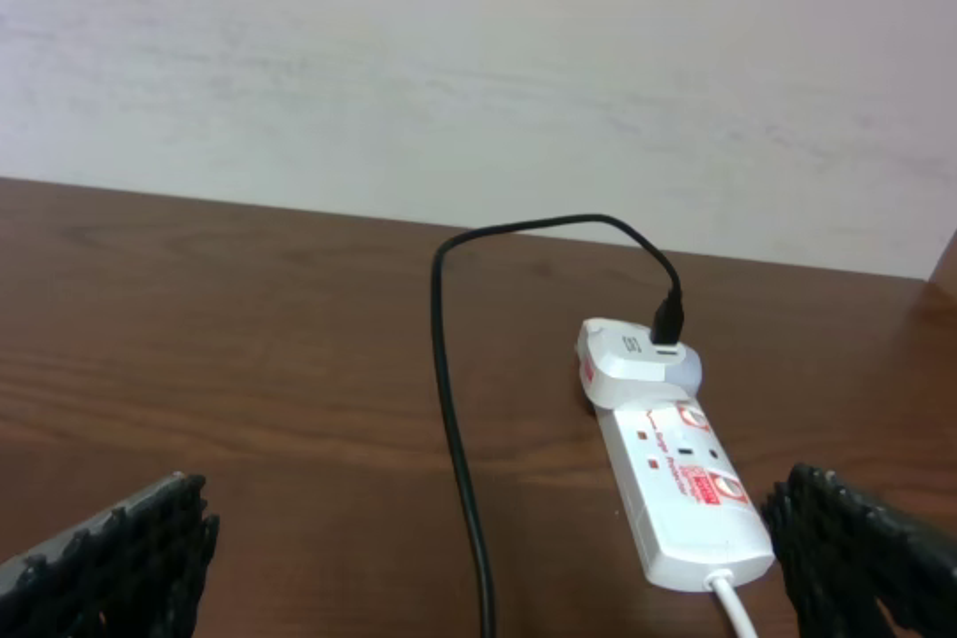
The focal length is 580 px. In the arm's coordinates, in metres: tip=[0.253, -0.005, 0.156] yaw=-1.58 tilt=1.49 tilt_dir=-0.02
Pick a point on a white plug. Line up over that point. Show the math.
White plug: at (700, 532)
Where the gripper would land: below the picture
Gap right in the picture ≈ 0.121 m
Gap up in the picture ≈ 0.121 m
Picture right, in the arm's axes = (cos(yaw), sin(yaw)) = (cos(-1.58), sin(-1.58)) = (-0.009, -1.000)
Picture up, in the arm's axes = (-sin(yaw), cos(yaw)) = (1.000, -0.009)
Move = gap right · picture right + gap up · picture up = 0.121 · (-0.009, -1.000) + 0.121 · (1.000, -0.009) = (0.120, -0.122) m
Target = tip + move = (0.253, -0.005) + (0.120, -0.122) = (0.373, -0.127) m
Distance to move = √(0.120² + (-0.122)²) = 0.171 m
Lined up before the move (within 0.02 m)? 0.171 ≥ 0.02, so no
